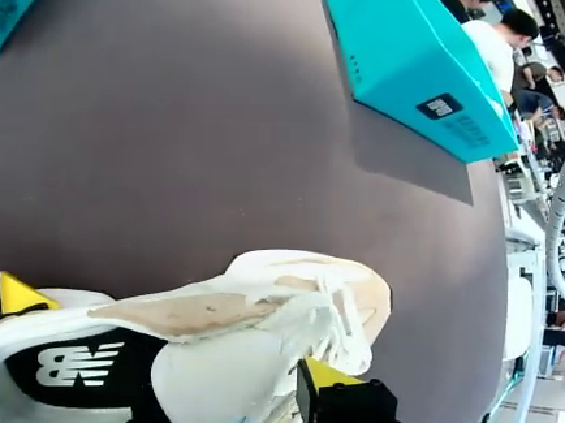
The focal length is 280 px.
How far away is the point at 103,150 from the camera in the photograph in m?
0.168

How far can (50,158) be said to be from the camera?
0.477ft

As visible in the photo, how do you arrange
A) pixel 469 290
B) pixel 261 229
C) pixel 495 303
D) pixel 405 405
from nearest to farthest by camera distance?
pixel 261 229
pixel 405 405
pixel 469 290
pixel 495 303

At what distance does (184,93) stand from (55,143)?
0.373 feet

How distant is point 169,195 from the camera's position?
188 millimetres

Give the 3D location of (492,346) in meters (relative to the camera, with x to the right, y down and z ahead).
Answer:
(0.550, 0.310, 0.482)

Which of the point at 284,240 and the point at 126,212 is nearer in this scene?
the point at 126,212

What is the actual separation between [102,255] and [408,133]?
409 millimetres

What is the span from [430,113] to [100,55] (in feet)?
1.294

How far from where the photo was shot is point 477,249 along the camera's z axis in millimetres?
456

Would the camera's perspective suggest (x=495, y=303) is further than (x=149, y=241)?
Yes

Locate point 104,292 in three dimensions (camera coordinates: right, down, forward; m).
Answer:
(-0.119, 0.050, 0.150)

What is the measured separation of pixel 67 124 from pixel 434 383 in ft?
1.791

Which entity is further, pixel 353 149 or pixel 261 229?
pixel 353 149

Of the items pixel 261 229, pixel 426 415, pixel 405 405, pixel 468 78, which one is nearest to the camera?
pixel 261 229

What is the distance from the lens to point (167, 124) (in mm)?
198

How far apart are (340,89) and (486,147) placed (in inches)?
12.83

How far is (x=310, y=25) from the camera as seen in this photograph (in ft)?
1.057

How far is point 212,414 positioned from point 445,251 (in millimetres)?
411

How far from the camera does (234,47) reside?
0.813 ft

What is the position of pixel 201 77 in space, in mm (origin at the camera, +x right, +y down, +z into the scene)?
(-70, -125, 221)

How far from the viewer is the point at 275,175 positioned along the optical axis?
23.7cm

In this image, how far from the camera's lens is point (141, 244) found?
0.560 ft
